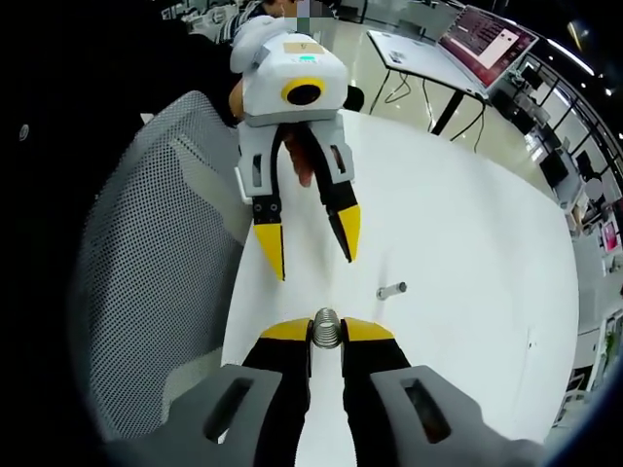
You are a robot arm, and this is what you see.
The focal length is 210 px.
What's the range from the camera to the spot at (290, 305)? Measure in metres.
Approx. 0.233 metres
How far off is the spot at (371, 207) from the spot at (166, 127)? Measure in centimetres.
Approx. 28.1 centimetres
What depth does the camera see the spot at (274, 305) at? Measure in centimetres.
Approx. 23.1 centimetres
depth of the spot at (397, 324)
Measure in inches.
Approx. 9.1 inches
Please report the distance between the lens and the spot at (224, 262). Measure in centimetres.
Approx. 25.4 centimetres
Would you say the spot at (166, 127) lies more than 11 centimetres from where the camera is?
Yes
